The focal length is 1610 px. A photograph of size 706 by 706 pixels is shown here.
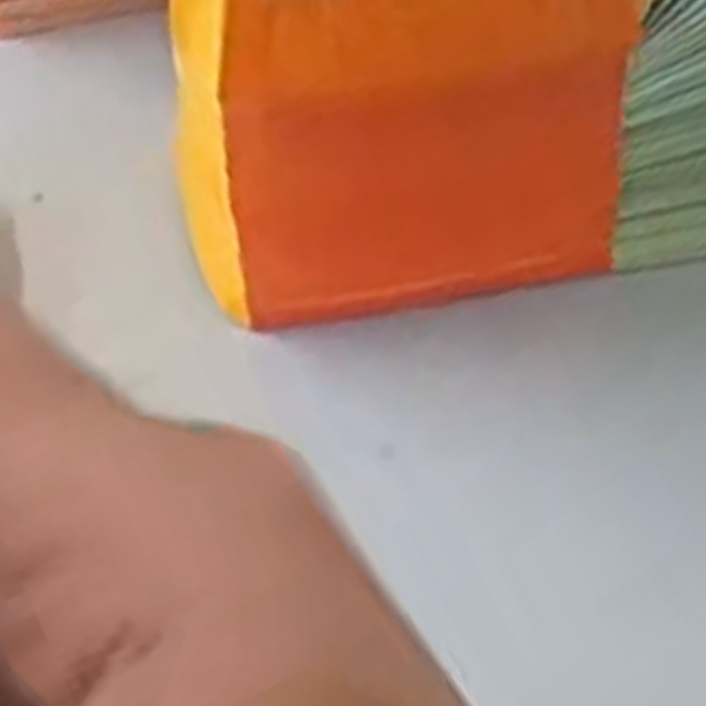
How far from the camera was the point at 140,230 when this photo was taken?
0.493 metres

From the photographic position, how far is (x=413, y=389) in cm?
47.4

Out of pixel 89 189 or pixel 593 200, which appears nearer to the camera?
pixel 593 200

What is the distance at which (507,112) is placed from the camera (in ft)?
1.381

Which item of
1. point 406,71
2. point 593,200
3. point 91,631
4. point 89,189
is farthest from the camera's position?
point 89,189

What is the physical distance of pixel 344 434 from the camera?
47.3 centimetres

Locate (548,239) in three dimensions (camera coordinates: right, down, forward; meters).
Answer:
(0.056, -0.033, 0.462)

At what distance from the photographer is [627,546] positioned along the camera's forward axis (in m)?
0.465

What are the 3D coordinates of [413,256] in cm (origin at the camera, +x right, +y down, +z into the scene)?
(1.7, -2.7, 45.2)

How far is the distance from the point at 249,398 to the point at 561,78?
0.430ft

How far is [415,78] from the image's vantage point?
0.408 m

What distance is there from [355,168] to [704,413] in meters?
0.129

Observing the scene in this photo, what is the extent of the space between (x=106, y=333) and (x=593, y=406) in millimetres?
144

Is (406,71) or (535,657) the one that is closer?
(406,71)

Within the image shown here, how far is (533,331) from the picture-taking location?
1.557 feet

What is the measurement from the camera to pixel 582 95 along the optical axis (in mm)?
422

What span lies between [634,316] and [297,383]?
101 millimetres

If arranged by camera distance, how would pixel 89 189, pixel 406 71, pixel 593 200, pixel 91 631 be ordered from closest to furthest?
pixel 91 631 → pixel 406 71 → pixel 593 200 → pixel 89 189

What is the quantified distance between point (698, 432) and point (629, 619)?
5.8cm

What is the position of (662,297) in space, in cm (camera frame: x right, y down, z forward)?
(9.1, -1.6, 47.1)

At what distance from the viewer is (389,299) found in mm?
464
